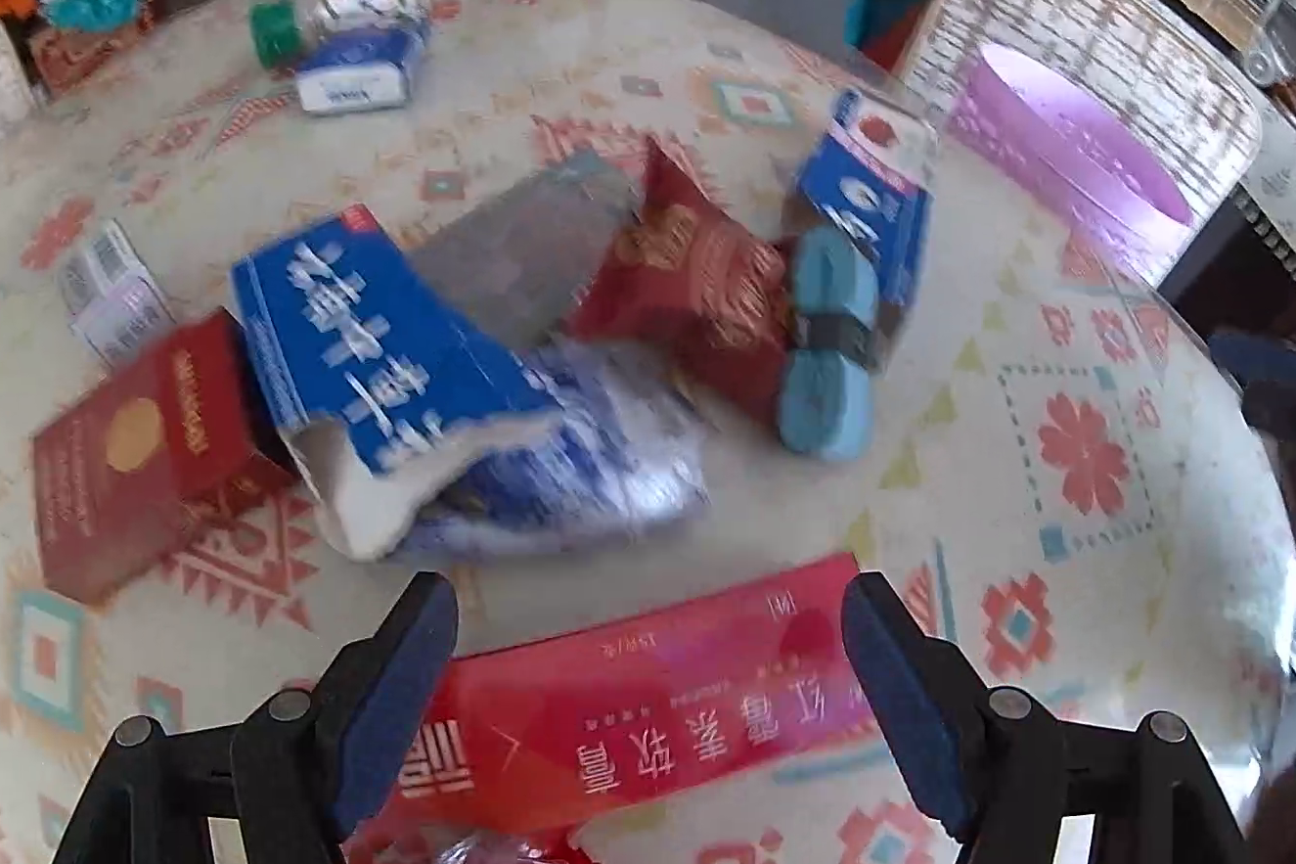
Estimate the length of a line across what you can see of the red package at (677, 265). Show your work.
Real size: about 5.0 cm
Opposite edges: (616, 237), (788, 317)
Size in pixels = sqrt((788 - 616)^2 + (317 - 237)^2) = 190 px
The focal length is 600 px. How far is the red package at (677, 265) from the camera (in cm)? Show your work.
Depth = focal length * real size / size in pixels = 600 * 5.0 / 190 = 15.8 cm
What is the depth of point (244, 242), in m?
0.187
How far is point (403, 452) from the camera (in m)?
0.112
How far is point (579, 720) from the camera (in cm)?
10.6
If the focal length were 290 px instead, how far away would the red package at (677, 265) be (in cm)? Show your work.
Depth = focal length * real size / size in pixels = 290 * 5.0 / 190 = 7.6 cm
